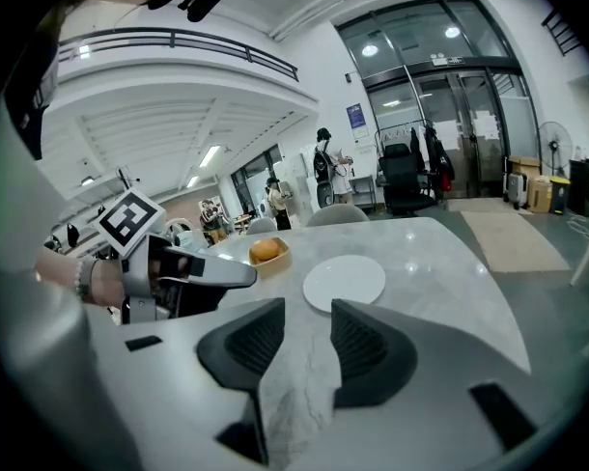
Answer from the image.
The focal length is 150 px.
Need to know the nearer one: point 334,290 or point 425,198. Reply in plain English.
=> Looking at point 334,290 and point 425,198, what sits nearer the lens is point 334,290.
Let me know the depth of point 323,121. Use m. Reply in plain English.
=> As far as I can tell, point 323,121 is 2.47 m from the camera.
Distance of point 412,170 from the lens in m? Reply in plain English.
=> Along the camera's viewing axis, point 412,170 is 1.40 m out.
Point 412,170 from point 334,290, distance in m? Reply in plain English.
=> Measured point to point, point 412,170 and point 334,290 are 2.04 m apart.
